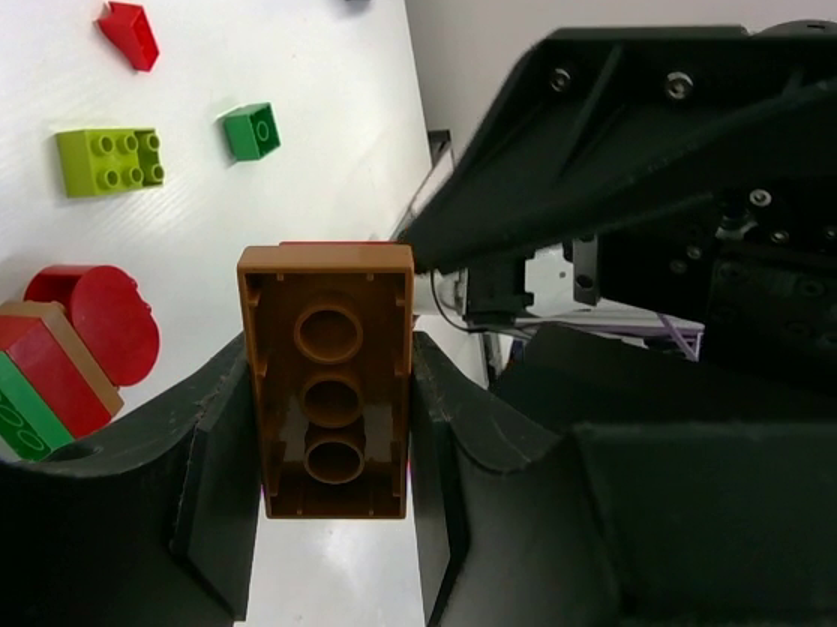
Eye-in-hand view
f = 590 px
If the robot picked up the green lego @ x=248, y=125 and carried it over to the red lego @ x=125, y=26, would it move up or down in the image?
up
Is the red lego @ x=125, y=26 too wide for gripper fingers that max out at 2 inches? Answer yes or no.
no
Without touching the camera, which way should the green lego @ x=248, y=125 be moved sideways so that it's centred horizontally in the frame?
right
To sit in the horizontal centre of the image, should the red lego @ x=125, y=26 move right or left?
right
